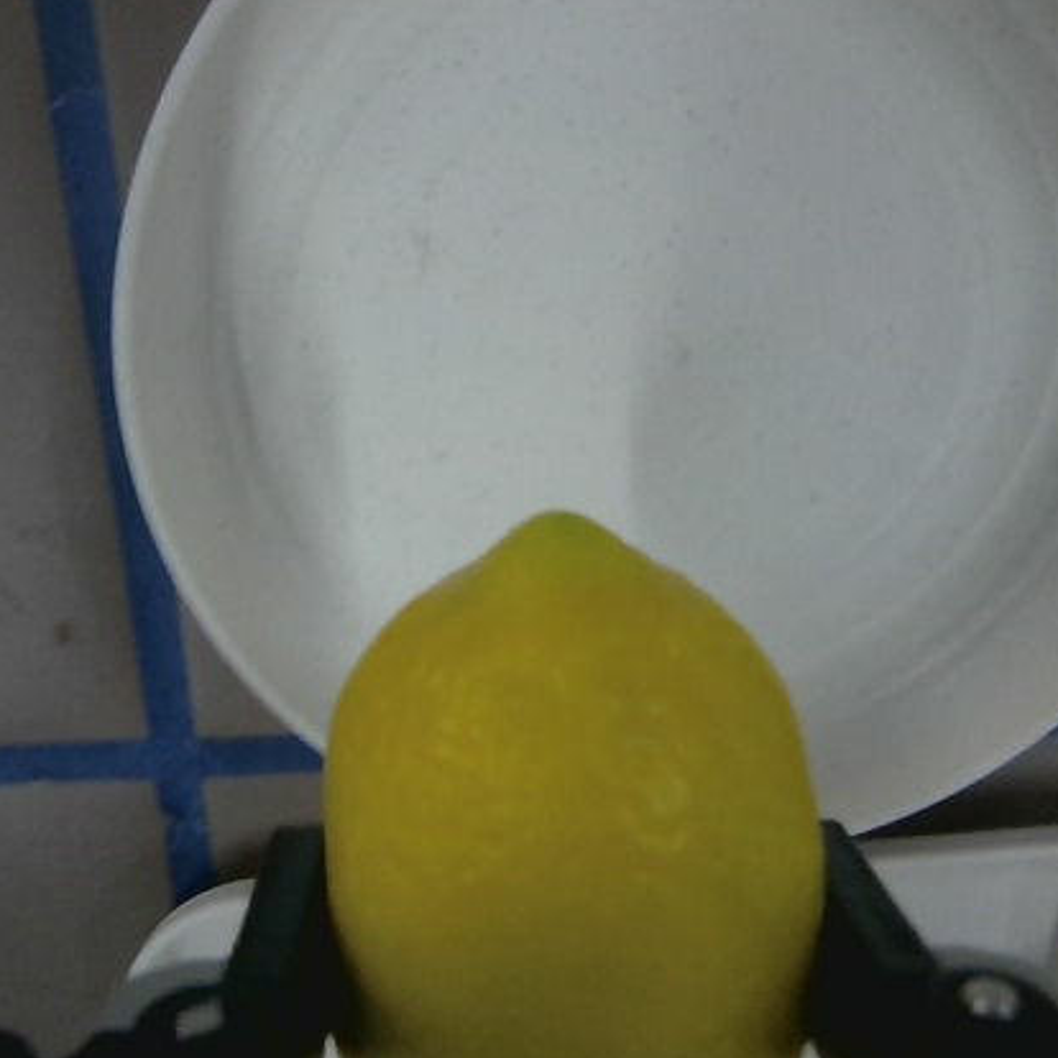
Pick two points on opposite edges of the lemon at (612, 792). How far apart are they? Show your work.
Actual span ≈ 5.4 cm
Opposite edges: (325, 792), (811, 792)
Apparent span = 811 − 325 = 486 px
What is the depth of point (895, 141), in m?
0.21
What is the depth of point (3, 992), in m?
0.27
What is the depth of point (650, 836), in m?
0.12
